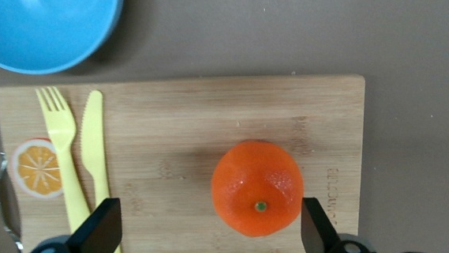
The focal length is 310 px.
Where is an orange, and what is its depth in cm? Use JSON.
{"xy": [257, 187], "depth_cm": 22.1}
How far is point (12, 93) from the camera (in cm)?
27.1
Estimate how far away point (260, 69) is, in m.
0.277
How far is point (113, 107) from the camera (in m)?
0.271
